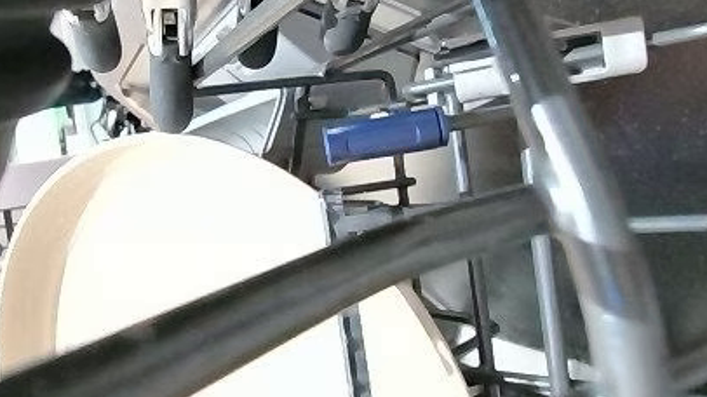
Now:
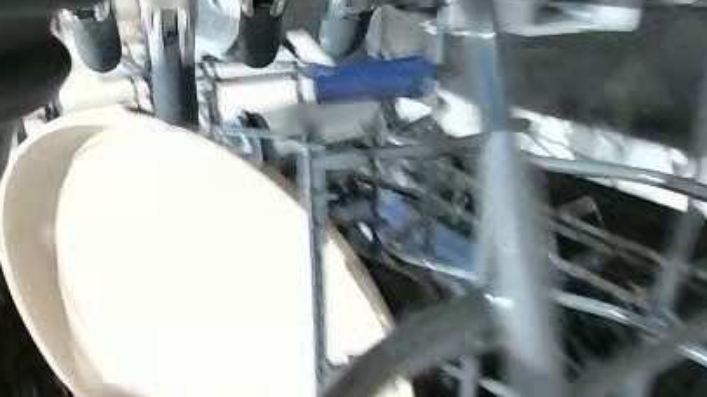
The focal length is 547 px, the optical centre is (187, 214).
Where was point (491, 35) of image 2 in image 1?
moved
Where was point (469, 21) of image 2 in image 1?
moved
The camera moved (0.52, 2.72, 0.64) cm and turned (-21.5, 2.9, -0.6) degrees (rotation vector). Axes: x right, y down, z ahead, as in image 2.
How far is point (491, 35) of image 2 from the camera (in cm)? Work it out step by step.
In image 1: it moved, so can't triangulate
Estimated depth ≈ 9.1 cm
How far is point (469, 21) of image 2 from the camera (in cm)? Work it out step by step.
In image 1: it moved, so can't triangulate
Estimated depth ≈ 9.7 cm
